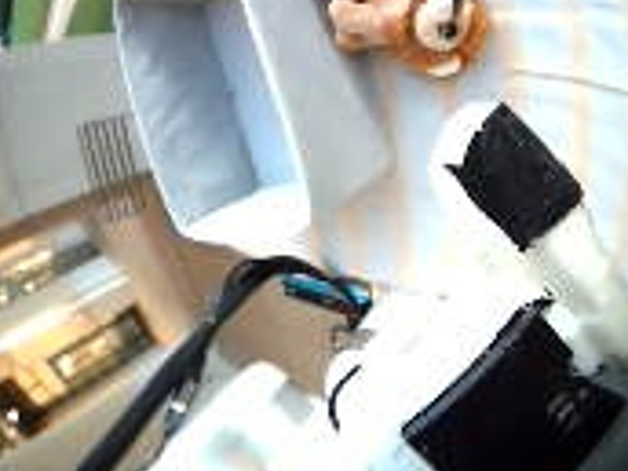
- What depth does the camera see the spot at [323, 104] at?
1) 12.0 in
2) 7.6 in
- 2)
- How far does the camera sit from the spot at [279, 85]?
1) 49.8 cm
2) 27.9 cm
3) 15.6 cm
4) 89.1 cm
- 3)
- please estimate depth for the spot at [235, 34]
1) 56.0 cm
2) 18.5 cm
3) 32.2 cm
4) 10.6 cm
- 3)
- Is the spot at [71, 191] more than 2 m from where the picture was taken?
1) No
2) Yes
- 1)
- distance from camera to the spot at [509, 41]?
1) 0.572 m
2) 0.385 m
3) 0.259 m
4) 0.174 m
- 4)
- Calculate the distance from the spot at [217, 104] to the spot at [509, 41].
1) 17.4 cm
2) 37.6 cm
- 2)
